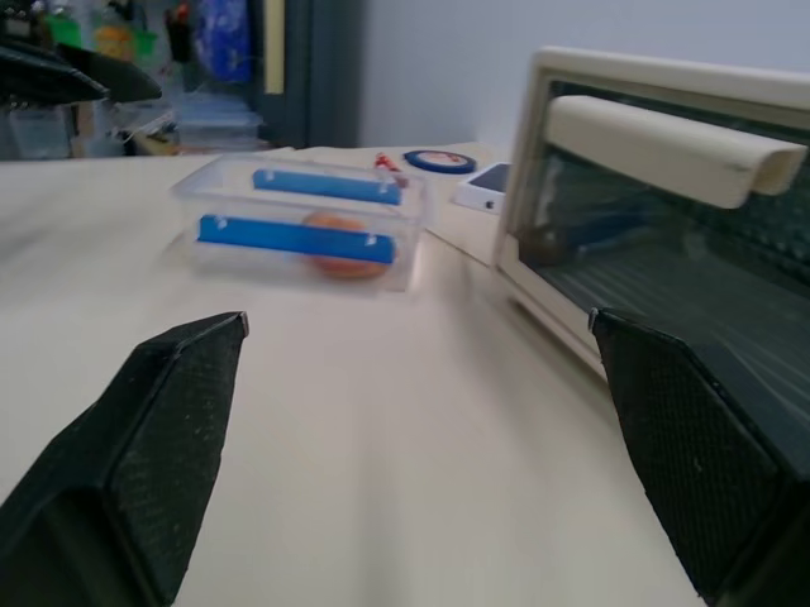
Prompt: teleop here, will the container fit between the pads at 71 mm open? (yes/no)
Response: no

Prompt: What distance separates the container from the camera?
Response: The depth at the container is 374 mm.

